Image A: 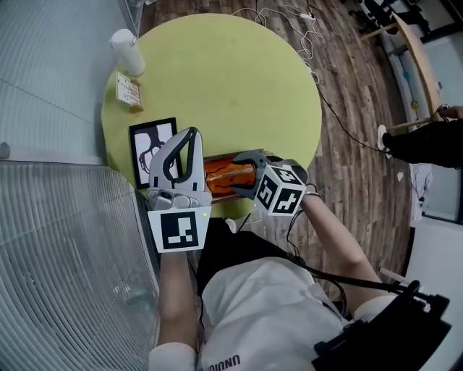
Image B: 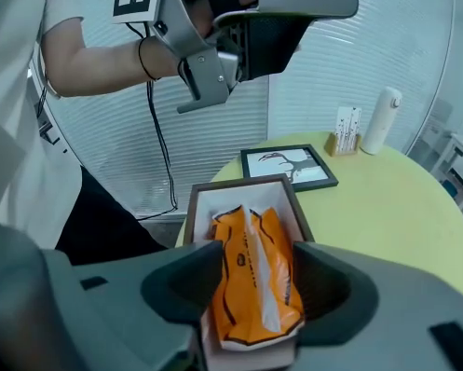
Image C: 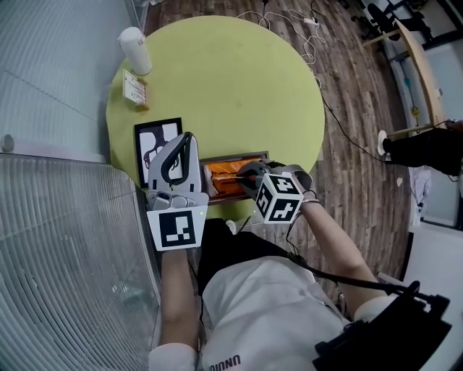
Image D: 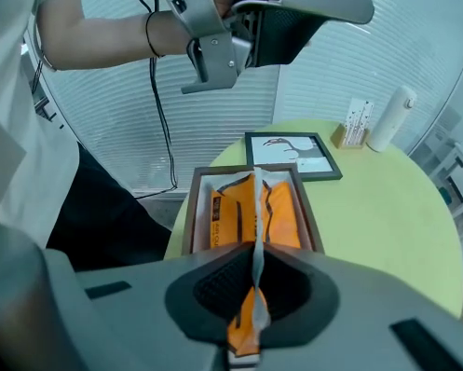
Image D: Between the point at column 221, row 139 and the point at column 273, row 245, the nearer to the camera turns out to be the point at column 273, row 245.
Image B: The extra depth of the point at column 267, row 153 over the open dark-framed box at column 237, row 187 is 16.5 centimetres.
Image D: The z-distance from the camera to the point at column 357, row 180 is 23.0 centimetres.
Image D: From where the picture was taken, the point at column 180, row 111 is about 48.5 centimetres away.
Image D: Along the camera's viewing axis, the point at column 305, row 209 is 12.3 centimetres out.
